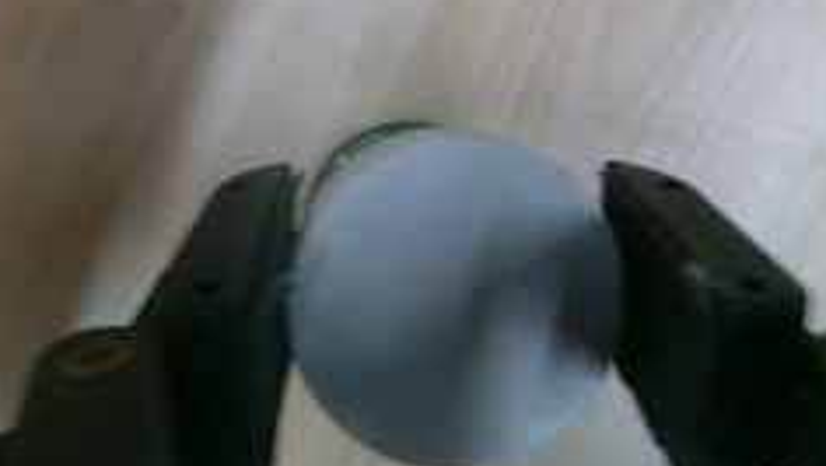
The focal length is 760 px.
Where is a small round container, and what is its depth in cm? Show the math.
Position in the image: (453, 306)
Edges: (423, 465), (488, 139)
Apparent span = sqrt((488 - 423)**2 + (465 - 139)**2) = 332 px
Real span ~ 4.0 cm
Depth = focal length * real span / apparent span = 760 * 4.0 / 332 = 9.2 cm
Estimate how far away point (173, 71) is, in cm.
13.6
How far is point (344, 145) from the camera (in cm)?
14.1
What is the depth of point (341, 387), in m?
0.090
